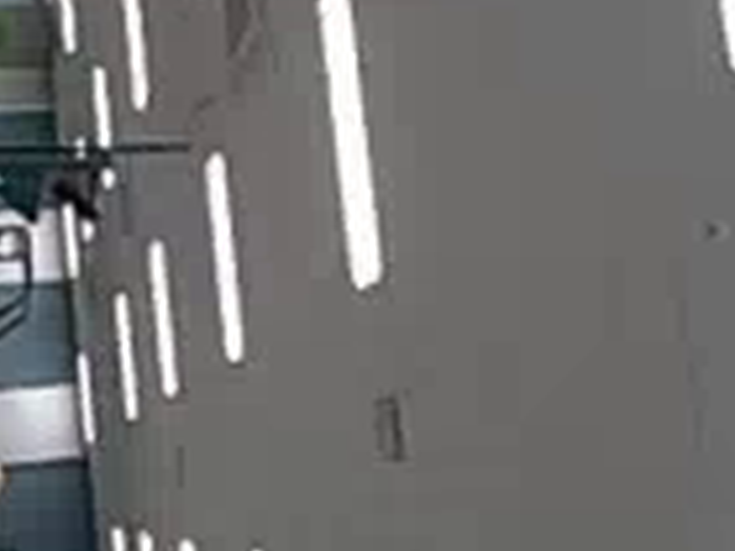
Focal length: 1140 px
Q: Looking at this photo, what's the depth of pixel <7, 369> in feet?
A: 35.3 ft
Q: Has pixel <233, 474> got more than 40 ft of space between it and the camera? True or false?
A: false
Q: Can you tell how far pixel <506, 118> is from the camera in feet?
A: 11.5 ft
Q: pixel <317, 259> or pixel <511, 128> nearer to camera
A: pixel <511, 128>
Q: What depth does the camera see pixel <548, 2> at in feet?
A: 10.6 ft
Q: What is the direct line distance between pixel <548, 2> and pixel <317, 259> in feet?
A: 7.5 ft
